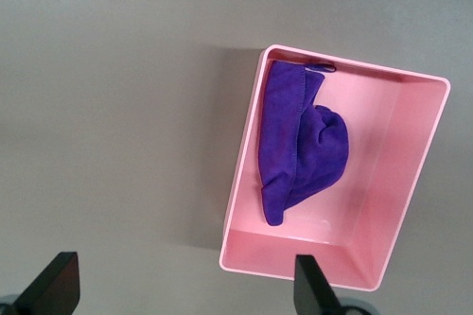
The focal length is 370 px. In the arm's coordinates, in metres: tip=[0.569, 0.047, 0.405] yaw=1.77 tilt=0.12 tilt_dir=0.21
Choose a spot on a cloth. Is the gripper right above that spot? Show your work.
Cloth: at (303, 142)
Where the gripper would land: (205, 105)
Gap right in the image ≈ 0.143 m
Gap up in the image ≈ -0.050 m
Image right, in the arm's axes = (cos(yaw), sin(yaw)) = (cos(1.77), sin(1.77)) = (-0.198, 0.980)
Image up, in the arm's axes = (-sin(yaw), cos(yaw)) = (-0.980, -0.198)
Move = gap right × image right + gap up × image up = 0.143 × (-0.198, 0.980) + (-0.050) × (-0.980, -0.198) = (0.021, 0.150) m
Target = tip + move = (0.569, 0.047) + (0.021, 0.150) = (0.590, 0.197) m
Length of the move = √(0.021² + 0.150²) = 0.151 m
Lined up (within 0.02 m)? 0.151 ≥ 0.02, so no
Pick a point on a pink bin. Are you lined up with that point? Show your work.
Pink bin: at (402, 184)
Where the gripper would land: (205, 105)
Gap right in the image ≈ 0.276 m
Gap up in the image ≈ -0.104 m
Image right, in the arm's axes = (cos(yaw), sin(yaw)) = (cos(1.77), sin(1.77)) = (-0.198, 0.980)
Image up, in the arm's axes = (-sin(yaw), cos(yaw)) = (-0.980, -0.198)
Move = gap right × image right + gap up × image up = 0.276 × (-0.198, 0.980) + (-0.104) × (-0.980, -0.198) = (0.047, 0.291) m
Target = tip + move = (0.569, 0.047) + (0.047, 0.291) = (0.616, 0.338) m
Length of the move = √(0.047² + 0.291²) = 0.295 m
Lined up (within 0.02 m)? 0.295 ≥ 0.02, so no
